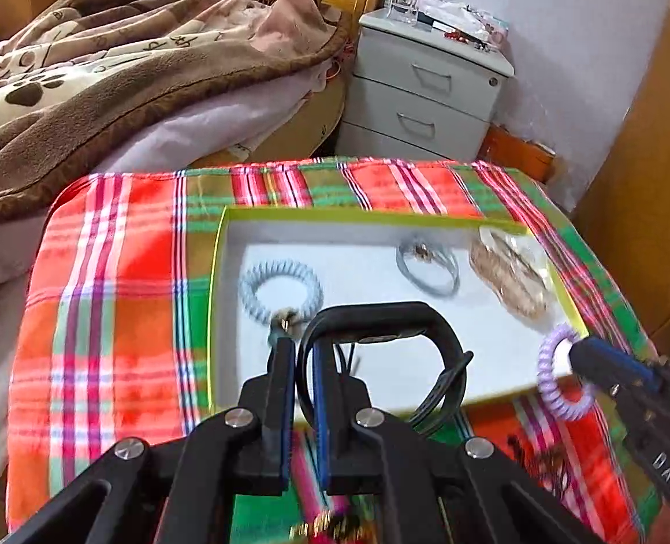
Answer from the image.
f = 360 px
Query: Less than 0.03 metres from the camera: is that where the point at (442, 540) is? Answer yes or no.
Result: No.
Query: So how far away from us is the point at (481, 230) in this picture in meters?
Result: About 0.284 metres.
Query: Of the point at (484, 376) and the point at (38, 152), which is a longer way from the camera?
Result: The point at (38, 152).
